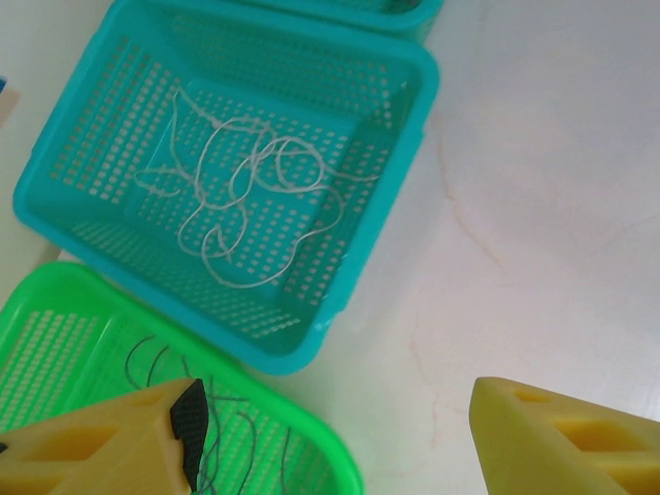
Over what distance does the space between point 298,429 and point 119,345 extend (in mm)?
267

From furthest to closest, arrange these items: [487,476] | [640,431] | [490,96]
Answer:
[490,96] > [487,476] > [640,431]

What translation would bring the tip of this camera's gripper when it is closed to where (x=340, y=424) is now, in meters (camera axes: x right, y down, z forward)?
(0.008, 0.124, 0.267)

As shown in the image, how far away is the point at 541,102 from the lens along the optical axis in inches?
14.30

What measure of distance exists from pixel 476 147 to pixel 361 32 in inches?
5.81

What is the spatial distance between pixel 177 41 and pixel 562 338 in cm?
47.4

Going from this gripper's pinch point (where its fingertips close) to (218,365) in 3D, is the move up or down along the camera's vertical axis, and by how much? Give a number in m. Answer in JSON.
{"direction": "down", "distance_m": 0.053}

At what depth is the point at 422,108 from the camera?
0.286m

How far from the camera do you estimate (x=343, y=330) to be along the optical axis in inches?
14.82

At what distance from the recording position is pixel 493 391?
0.081 m

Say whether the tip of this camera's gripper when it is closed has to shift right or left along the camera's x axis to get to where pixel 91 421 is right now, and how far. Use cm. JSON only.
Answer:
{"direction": "left", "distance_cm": 4.4}

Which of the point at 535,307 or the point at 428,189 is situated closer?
the point at 535,307

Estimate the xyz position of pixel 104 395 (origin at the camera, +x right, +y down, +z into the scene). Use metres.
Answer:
(-0.244, 0.160, 0.434)

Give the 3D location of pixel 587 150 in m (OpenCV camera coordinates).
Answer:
(0.220, -0.083, 0.344)

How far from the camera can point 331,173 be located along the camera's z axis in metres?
0.407

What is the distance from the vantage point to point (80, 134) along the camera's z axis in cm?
41.5

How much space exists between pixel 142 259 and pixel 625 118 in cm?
44.3

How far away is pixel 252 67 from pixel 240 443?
37.0 cm

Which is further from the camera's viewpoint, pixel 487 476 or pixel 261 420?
pixel 261 420

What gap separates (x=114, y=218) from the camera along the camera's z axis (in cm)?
45.7

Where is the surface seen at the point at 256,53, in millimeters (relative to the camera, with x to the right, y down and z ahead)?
(-71, -186, 387)

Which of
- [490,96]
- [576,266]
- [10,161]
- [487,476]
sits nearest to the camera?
[487,476]

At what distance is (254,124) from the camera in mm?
446

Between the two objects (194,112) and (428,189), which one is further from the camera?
(194,112)

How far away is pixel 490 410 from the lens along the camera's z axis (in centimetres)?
8.2

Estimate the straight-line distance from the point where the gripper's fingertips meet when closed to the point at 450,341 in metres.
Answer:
0.277

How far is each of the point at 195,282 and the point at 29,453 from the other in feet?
1.043
